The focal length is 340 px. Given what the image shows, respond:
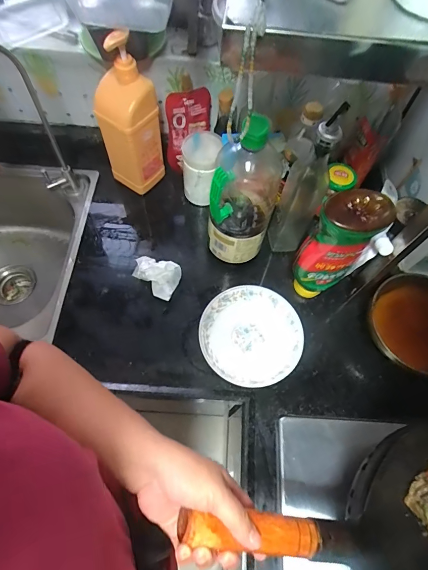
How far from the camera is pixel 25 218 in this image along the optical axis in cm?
84.1

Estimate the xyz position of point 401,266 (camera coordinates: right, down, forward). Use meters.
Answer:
(0.335, -0.034, 0.600)

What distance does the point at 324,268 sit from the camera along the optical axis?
1.730 ft

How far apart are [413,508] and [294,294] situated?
14.16 inches

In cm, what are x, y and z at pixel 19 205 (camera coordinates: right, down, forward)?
(-46.0, -18.8, 79.3)

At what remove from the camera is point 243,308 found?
2.013ft

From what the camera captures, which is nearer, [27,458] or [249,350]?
[27,458]

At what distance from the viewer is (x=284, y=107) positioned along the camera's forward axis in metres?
0.648

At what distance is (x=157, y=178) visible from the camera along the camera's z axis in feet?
2.350

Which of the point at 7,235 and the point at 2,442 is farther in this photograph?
the point at 7,235

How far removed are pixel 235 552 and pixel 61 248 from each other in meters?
0.812

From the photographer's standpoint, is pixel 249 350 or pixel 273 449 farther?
pixel 249 350

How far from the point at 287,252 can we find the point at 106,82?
1.456ft

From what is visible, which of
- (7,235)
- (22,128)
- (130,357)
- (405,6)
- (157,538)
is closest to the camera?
(405,6)

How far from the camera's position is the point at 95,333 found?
580 mm

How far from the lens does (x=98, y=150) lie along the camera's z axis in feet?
2.387

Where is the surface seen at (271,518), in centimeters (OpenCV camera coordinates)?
(5.4, 22.2, 31.9)

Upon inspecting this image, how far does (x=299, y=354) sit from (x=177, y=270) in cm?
26.4

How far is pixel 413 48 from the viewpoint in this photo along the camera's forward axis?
236mm

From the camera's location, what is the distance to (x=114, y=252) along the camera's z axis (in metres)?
1.169

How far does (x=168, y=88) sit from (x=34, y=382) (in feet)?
1.908

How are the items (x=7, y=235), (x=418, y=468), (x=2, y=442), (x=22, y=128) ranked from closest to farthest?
(x=2, y=442), (x=418, y=468), (x=22, y=128), (x=7, y=235)

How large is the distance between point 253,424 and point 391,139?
1.854 ft
